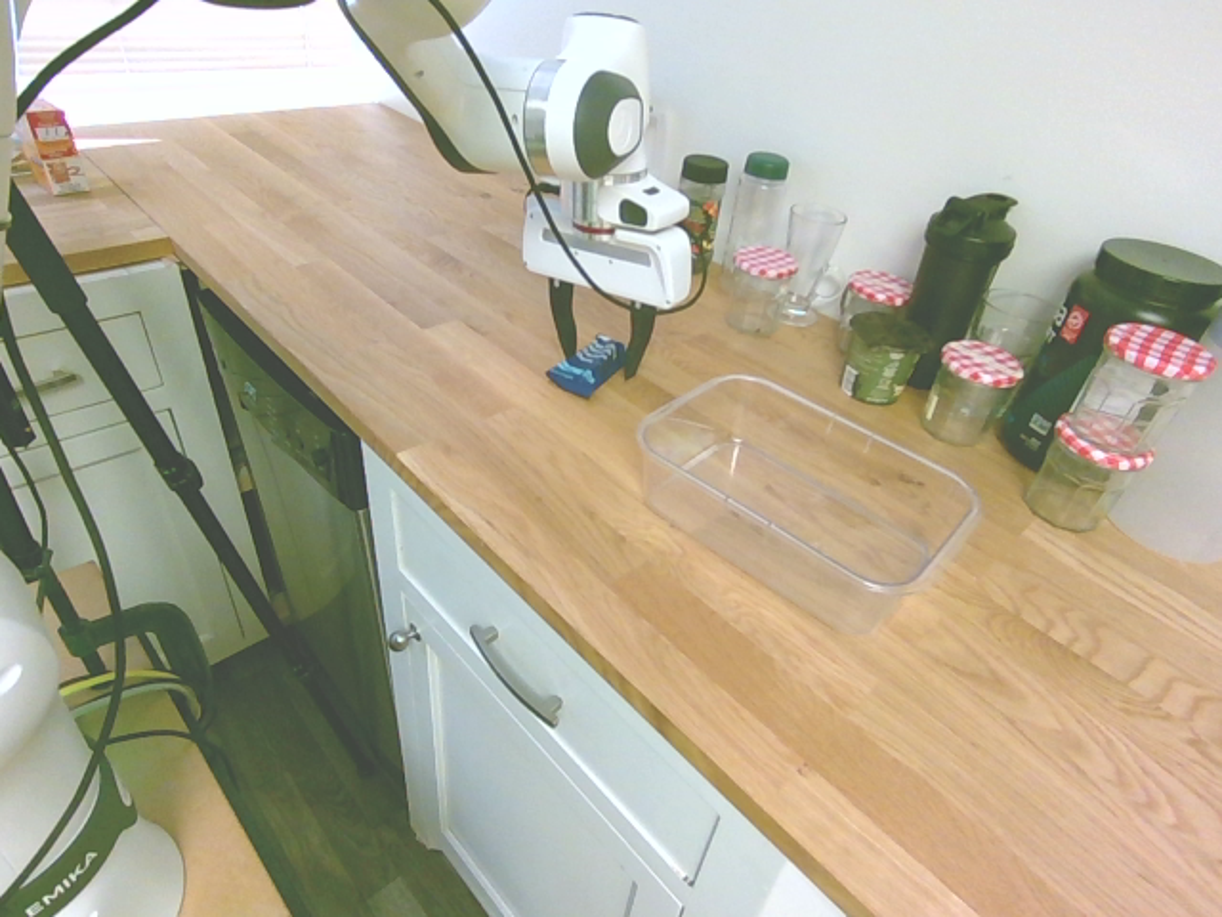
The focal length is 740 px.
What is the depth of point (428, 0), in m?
0.420
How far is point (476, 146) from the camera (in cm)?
63.8
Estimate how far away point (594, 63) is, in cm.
60.8
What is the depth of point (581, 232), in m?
0.753
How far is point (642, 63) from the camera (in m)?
0.669
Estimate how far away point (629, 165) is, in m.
0.706
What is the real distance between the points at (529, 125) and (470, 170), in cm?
9.6
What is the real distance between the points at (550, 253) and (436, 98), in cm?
23.0
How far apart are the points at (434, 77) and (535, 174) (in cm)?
11.2
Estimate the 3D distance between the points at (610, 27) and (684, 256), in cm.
20.9
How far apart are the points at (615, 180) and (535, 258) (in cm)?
15.1
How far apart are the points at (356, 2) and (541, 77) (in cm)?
17.3
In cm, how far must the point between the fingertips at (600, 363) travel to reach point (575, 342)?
4.2
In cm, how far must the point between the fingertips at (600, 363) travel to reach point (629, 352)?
5.6
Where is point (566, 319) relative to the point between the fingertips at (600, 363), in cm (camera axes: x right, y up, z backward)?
-3.9, 4.8, 1.2
